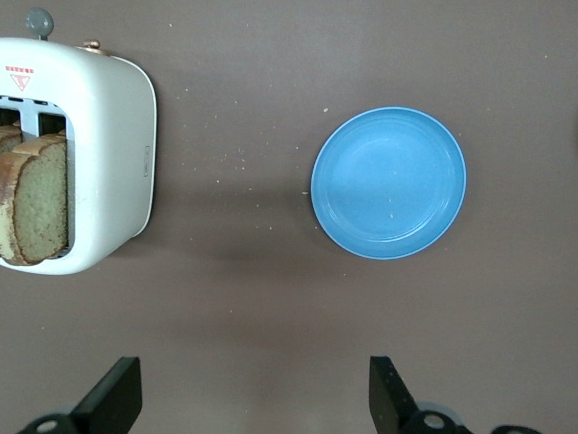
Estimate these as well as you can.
Quick check: how far is the bread slices near (20, 204) from the surface at (91, 7) in millimeters? Number only.
=> 296
Which is further into the scene, the surface at (91, 7) or the bread slices near (20, 204)?
=> surface at (91, 7)
hey which is further back, the surface at (260, 347) or the surface at (63, 3)
=> surface at (260, 347)
Depth to the surface at (257, 158), please. I need it in millimeters. Number only.
=> 511
Taking 850 mm as the threshold, is the surface at (407, 246) beyond it from the camera?
=> No
Distance from the surface at (260, 347) to the surface at (407, 246) in millimeters? Number only.
=> 265
